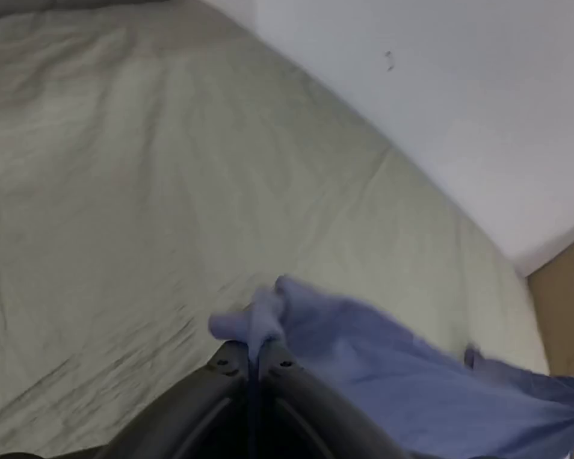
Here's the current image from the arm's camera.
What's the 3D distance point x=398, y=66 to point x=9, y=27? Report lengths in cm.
~88.3 centimetres.
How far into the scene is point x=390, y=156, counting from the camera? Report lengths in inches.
~33.1 inches.
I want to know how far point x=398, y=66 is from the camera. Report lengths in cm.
~82.8 centimetres.
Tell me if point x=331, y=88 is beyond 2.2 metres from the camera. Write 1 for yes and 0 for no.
0
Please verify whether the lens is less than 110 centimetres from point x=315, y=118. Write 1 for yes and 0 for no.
1
